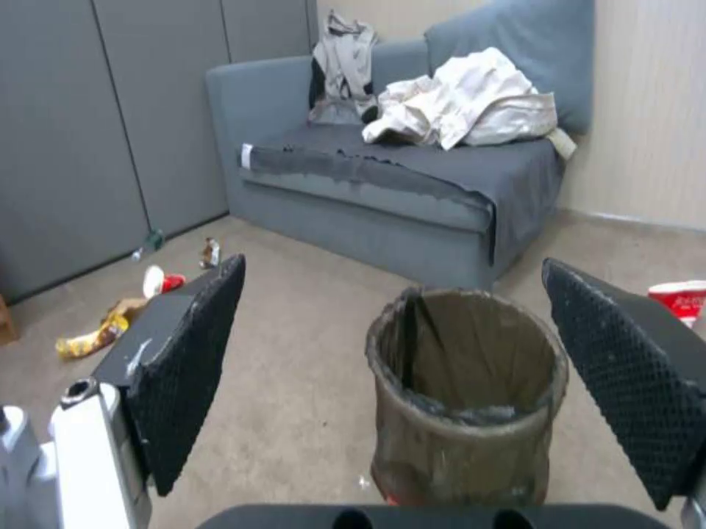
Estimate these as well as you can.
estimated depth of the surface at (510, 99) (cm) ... 116
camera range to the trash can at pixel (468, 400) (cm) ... 63
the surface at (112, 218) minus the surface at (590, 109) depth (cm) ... 26
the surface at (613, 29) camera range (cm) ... 129
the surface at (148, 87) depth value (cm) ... 161
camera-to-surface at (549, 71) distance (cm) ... 131
